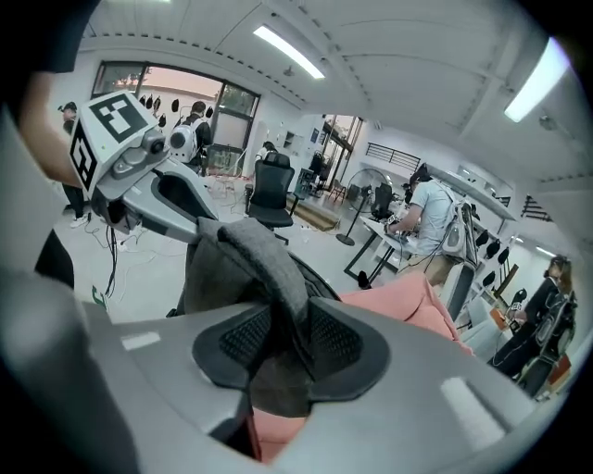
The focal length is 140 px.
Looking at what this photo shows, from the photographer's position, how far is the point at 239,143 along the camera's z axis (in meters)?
2.998

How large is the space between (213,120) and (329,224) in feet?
11.268

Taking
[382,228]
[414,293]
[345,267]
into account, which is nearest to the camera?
[414,293]

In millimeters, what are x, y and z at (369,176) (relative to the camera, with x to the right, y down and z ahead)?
(1598, -1223, 2734)

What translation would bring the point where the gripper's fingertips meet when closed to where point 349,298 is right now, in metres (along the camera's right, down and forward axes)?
(0.200, 0.186, 0.349)

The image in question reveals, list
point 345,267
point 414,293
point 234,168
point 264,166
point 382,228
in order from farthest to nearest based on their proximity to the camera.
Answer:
point 234,168, point 345,267, point 264,166, point 382,228, point 414,293

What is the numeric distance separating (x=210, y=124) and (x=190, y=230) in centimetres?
362.8

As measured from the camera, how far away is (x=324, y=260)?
1.921 meters

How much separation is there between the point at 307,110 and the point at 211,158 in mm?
2870

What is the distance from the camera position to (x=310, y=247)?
2.105 meters

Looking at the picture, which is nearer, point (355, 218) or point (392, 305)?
point (392, 305)

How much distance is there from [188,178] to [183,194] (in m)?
0.023

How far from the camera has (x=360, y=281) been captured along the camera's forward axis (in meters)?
1.635

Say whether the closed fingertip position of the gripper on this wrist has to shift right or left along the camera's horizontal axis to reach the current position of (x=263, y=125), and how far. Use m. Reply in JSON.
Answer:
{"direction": "left", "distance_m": 0.737}

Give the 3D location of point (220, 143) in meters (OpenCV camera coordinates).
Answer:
(-1.761, -2.070, 2.681)

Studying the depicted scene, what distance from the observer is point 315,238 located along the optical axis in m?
2.413

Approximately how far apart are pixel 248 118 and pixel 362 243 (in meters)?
3.988

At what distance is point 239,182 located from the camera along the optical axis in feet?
9.379

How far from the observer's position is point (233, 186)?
2858 mm

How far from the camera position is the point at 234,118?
2.552 metres

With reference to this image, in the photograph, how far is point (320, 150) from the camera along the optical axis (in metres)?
4.712

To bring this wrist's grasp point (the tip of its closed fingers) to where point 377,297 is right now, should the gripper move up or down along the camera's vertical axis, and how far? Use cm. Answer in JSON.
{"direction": "down", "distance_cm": 17.4}

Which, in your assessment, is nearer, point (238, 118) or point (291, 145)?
point (238, 118)

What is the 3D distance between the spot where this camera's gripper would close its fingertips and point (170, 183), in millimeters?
201

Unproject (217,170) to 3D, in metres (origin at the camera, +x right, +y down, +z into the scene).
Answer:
(-1.921, -1.500, 2.986)

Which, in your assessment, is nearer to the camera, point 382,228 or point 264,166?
point 382,228

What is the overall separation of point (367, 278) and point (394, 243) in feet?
3.134
